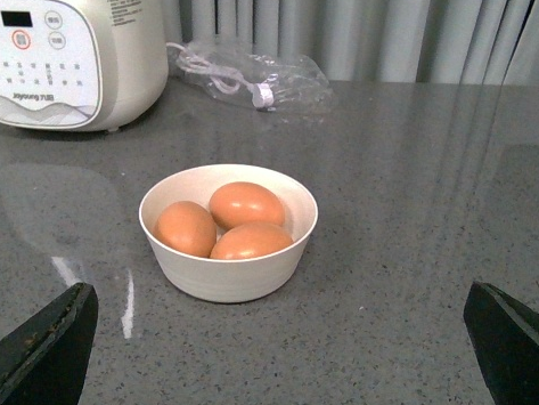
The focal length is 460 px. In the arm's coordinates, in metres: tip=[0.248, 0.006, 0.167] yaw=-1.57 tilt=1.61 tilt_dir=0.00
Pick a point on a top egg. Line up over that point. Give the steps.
Top egg: at (247, 203)
Spot straight below the gripper: below the picture
Error right in the picture ≈ -0.002 m
Error up in the picture ≈ 0.204 m
Picture right, in the arm's axes = (cos(yaw), sin(yaw)) = (cos(-1.57), sin(-1.57)) = (0.001, -1.000)
Picture up, in the arm's axes = (-sin(yaw), cos(yaw)) = (1.000, 0.001)
Move = error right × picture right + error up × picture up = -0.002 × (0.001, -1.000) + 0.204 × (1.000, 0.001) = (0.204, 0.002) m
Goal = tip + move = (0.248, 0.006) + (0.204, 0.002) = (0.452, 0.008) m
Distance to move = √(0.204² + 0.002²) = 0.204 m
Lined up to begin with (within 0.02 m)? 0.204 ≥ 0.02, so no
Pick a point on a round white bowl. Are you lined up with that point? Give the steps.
Round white bowl: at (229, 269)
Spot straight below the gripper: below the picture
Error right in the picture ≈ -0.014 m
Error up in the picture ≈ 0.130 m
Picture right, in the arm's axes = (cos(yaw), sin(yaw)) = (cos(-1.57), sin(-1.57)) = (0.001, -1.000)
Picture up, in the arm's axes = (-sin(yaw), cos(yaw)) = (1.000, 0.001)
Move = error right × picture right + error up × picture up = -0.014 × (0.001, -1.000) + 0.130 × (1.000, 0.001) = (0.130, 0.014) m
Goal = tip + move = (0.248, 0.006) + (0.130, 0.014) = (0.378, 0.020) m
Distance to move = √(0.130² + 0.014²) = 0.131 m
Lined up (within 0.02 m)? 0.131 ≥ 0.02, so no
